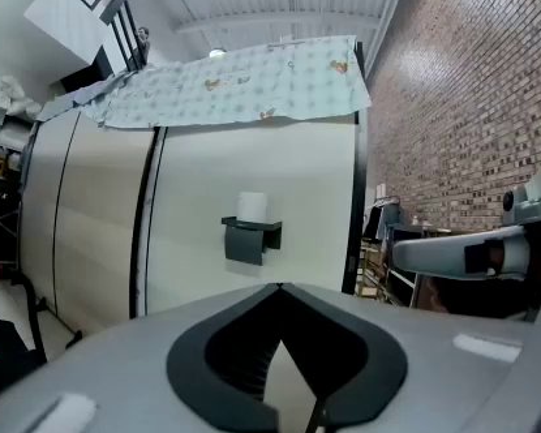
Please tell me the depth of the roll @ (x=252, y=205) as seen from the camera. Approx. 0.68 meters.
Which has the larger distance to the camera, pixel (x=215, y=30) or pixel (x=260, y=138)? Pixel (x=215, y=30).
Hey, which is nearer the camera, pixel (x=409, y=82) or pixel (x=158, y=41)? Pixel (x=409, y=82).
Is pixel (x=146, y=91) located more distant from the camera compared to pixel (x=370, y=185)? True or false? False.
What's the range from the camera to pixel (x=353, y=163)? Approx. 0.59 meters.
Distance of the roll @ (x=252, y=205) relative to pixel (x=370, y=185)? Approx. 4.44 meters.
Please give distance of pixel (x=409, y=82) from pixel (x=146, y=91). Approx. 3.91 meters.
